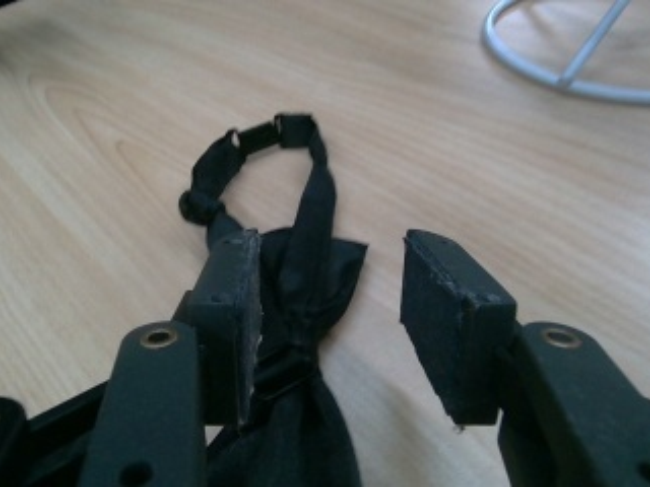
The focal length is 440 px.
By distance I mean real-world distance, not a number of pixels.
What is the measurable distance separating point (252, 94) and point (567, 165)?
0.155m

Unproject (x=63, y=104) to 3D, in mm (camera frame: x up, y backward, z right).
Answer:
(81, -244, -151)

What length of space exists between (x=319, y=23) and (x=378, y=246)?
190 mm

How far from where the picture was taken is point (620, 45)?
9.46 inches

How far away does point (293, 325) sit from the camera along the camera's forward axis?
12.1cm

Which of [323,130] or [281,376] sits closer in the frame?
[281,376]

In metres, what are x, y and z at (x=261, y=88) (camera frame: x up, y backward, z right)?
(0.085, -0.240, -0.035)

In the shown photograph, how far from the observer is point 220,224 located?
145 millimetres

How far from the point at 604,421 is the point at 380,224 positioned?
0.119 meters

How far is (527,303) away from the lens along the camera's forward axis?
144 mm

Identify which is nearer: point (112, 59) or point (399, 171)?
point (399, 171)

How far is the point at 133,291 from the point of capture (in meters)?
0.156

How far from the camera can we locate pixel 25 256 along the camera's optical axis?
170 mm

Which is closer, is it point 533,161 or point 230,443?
point 230,443

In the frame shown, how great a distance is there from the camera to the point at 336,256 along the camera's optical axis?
15.1 centimetres

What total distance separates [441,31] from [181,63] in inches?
6.20

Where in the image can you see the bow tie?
(305, 266)

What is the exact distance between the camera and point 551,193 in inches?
6.85
